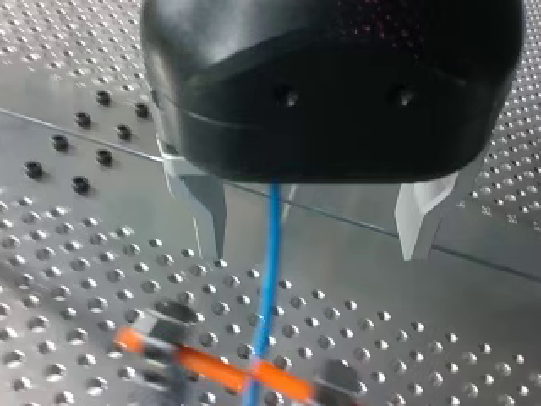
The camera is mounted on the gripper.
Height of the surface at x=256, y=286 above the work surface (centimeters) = 0.0
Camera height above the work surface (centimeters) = 23.3
